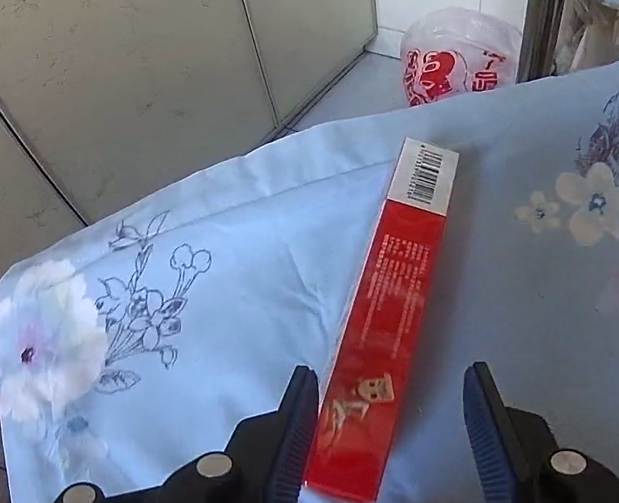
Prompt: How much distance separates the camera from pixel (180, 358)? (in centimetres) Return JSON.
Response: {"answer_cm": 19.3}

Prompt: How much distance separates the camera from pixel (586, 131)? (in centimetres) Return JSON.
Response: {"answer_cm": 21.2}

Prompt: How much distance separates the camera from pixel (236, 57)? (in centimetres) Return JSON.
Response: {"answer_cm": 70.3}

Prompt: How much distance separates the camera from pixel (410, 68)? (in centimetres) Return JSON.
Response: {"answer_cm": 80.2}

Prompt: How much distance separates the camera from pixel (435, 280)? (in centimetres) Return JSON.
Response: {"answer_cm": 19.0}

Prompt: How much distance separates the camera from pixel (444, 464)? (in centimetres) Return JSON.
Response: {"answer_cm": 15.0}

